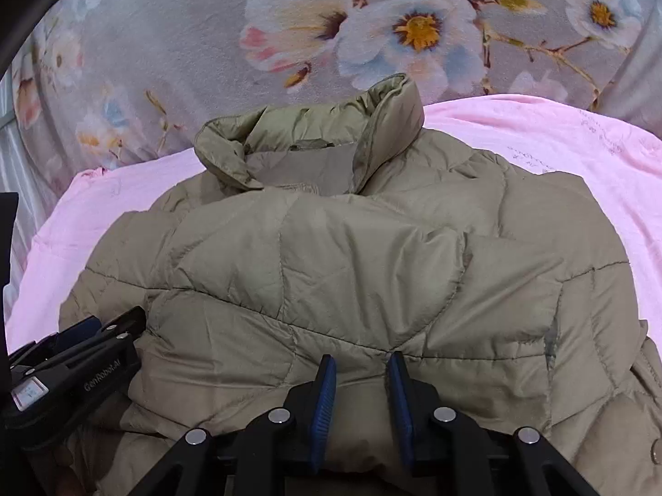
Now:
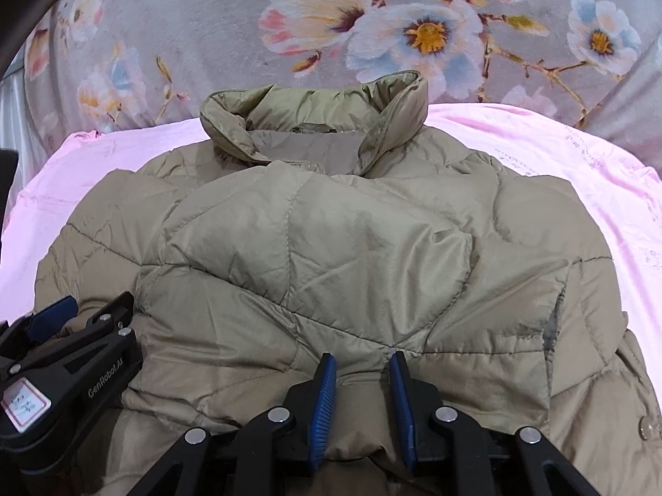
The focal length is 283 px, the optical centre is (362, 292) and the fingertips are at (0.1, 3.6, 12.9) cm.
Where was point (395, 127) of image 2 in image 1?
[382, 138]
